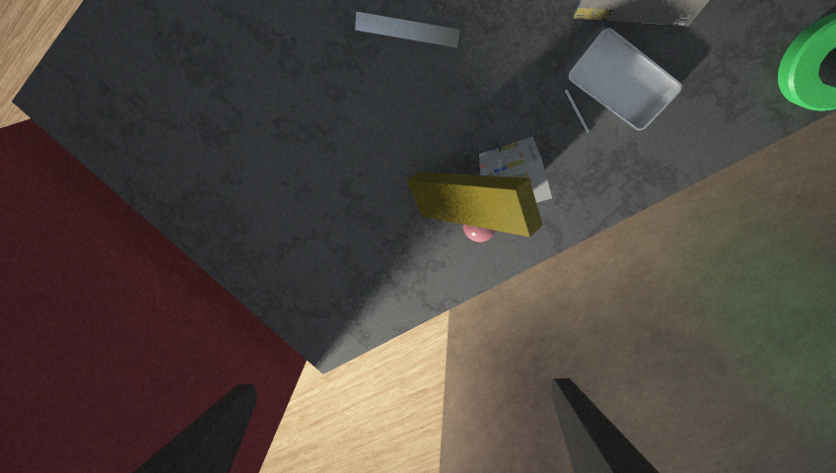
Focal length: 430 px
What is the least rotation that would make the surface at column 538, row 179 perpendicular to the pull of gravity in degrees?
~0°
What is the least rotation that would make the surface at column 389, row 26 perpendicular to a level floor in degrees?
~90°
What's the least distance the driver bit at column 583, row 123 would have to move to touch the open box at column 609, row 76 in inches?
~0.3 inches
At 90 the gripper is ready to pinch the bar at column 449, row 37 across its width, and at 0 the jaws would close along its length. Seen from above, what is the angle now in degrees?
~11°
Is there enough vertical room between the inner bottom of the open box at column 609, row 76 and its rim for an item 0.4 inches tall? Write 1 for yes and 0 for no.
1
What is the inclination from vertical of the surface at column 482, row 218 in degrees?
~47°
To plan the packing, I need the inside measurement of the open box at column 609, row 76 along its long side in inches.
~4.0 inches
